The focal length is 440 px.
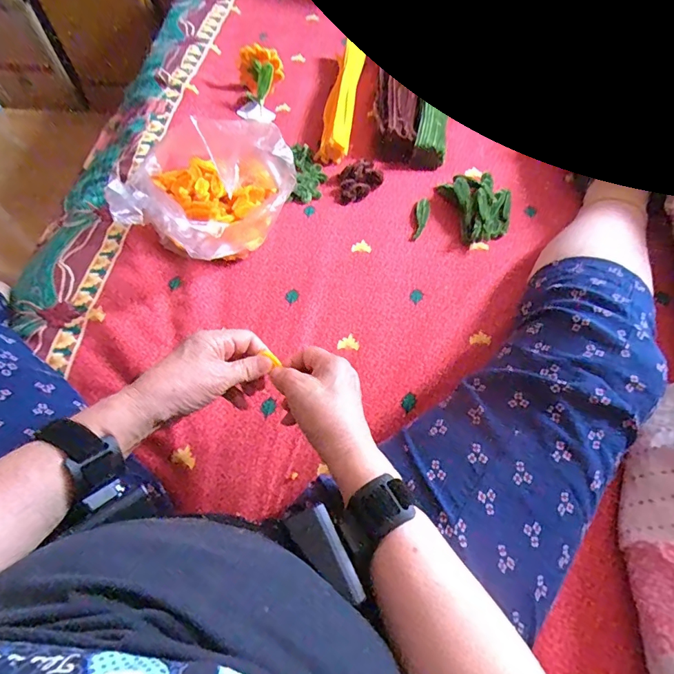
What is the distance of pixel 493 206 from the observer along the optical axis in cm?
60.7

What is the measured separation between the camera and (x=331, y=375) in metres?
0.363

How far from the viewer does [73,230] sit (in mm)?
630

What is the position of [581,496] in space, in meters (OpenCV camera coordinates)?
(0.194, 0.127, 0.348)

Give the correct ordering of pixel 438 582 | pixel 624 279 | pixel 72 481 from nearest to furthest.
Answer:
pixel 438 582
pixel 72 481
pixel 624 279

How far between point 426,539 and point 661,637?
0.786 ft

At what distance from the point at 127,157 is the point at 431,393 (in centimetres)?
57.1

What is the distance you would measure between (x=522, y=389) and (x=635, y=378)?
9.1 centimetres

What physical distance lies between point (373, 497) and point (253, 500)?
0.668 ft

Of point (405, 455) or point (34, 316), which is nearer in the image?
point (405, 455)

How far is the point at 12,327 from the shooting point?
562mm

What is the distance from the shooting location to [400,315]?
558mm

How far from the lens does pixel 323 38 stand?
0.857 metres

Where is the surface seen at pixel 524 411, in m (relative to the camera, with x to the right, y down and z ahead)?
(0.158, 0.063, 0.369)

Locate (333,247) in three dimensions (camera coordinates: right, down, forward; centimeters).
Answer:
(-0.4, -12.5, 61.4)

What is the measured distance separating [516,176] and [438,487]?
0.527 meters

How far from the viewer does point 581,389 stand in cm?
36.0

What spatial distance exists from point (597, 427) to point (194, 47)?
2.839ft

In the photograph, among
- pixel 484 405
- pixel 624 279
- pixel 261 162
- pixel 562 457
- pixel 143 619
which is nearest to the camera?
pixel 143 619

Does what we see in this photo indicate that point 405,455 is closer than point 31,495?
No

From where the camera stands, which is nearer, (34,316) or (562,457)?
(562,457)

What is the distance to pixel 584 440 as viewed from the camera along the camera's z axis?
35.5 centimetres

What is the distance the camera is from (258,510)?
18.03 inches
